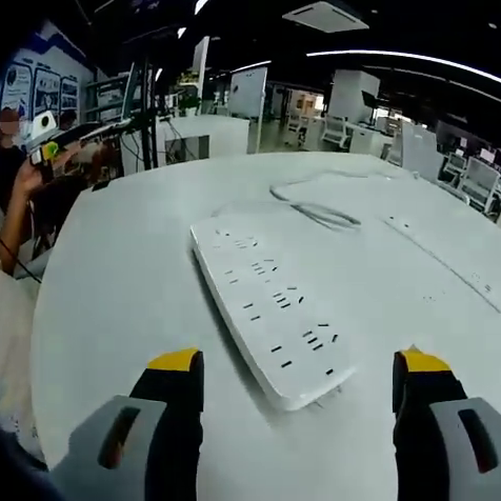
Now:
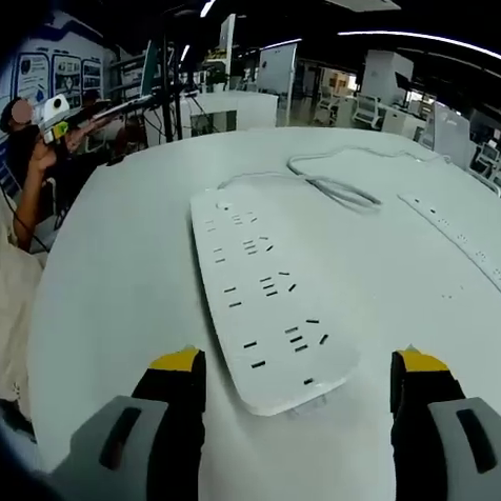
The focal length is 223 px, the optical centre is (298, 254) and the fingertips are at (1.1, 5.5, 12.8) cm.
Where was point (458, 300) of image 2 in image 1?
[439, 303]
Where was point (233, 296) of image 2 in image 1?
[251, 311]
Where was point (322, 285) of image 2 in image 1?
[325, 296]
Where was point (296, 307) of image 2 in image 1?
[307, 315]
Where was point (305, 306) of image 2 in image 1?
[315, 314]
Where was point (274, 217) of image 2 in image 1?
[271, 241]
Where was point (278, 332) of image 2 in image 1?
[297, 337]
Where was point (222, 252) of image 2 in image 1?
[233, 273]
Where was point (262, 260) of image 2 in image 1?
[271, 278]
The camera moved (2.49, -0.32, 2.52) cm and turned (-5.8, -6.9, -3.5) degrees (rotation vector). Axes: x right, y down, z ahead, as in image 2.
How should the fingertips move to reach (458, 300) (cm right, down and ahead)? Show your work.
In image 1: (439, 303)
Lens distortion: too large to triangulate
Estimated depth ~ 19.5 cm
Right of the camera ~ 17.6 cm
Down from the camera ~ 5.1 cm
Offset = (right, down, depth) - fingertips = (17.6, 5.1, 19.5) - (1.1, 5.5, 12.8) = (16.5, -0.4, 6.7) cm
Between the fingers? no
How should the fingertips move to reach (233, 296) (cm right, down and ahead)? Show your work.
In image 1: (251, 311)
Lens distortion: small
Corrected for the turn = (251, 311) rotated by (5.8, 6.9, 3.5) degrees = (277, 285)
Disparity in x = 277 - 233 = 44 px
Pixels from centre = 277 - 298 = -21 px
Depth = (focal length * move right - pixels from centre * move ahead) / disparity = (223 * 2.49 - (-21) * 2.52) / 44 = (555.27 - (-52.92)) / 44 = 608.19 / 44 = 13.8 cm
Right of the camera ~ -4.2 cm
Down from the camera ~ 2.7 cm
Offset = (right, down, depth) - fingertips = (-4.2, 2.7, 13.8) - (1.1, 5.5, 12.8) = (-5.3, -2.8, 1.0) cm
Between the fingers? no
